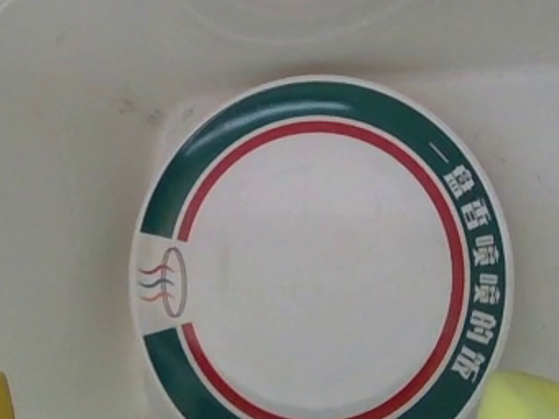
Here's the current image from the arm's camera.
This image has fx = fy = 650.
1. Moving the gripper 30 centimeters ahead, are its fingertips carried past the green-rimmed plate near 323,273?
Yes.
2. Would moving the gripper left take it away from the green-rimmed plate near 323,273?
Yes.
